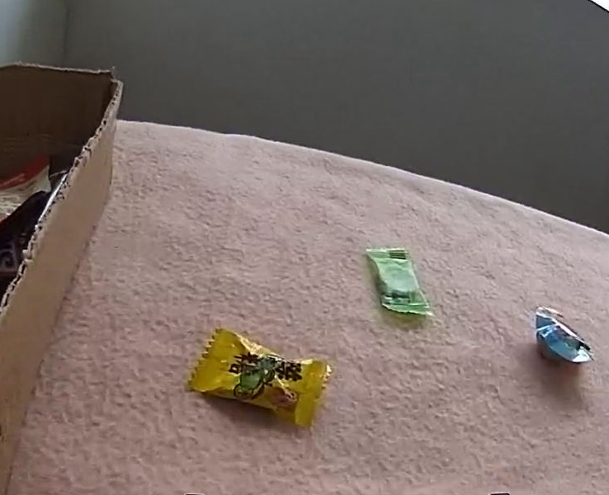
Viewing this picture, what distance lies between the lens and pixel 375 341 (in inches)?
8.62

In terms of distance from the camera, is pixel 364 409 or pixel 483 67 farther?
pixel 483 67

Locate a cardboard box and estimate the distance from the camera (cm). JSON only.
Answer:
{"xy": [30, 318], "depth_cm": 13.8}

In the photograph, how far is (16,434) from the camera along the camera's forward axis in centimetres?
13.7

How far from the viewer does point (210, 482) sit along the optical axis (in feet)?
0.494

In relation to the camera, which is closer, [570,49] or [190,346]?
[190,346]

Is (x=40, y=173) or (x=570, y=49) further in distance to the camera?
(x=570, y=49)

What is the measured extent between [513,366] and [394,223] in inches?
4.27

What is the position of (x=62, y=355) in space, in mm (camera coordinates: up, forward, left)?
(-36, 175, 93)

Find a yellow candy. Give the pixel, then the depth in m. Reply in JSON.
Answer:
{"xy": [261, 378], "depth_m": 0.180}

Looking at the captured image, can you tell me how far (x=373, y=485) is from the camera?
0.163 meters

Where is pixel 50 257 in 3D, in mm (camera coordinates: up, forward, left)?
(1, 152, 82)

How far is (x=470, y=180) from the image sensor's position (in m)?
0.848

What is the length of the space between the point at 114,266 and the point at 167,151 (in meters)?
0.102

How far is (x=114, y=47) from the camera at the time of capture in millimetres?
674

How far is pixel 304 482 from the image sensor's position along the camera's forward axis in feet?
0.523

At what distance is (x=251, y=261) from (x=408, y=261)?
0.276 ft

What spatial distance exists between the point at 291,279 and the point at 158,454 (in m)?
0.107

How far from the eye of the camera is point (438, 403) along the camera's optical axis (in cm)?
20.1
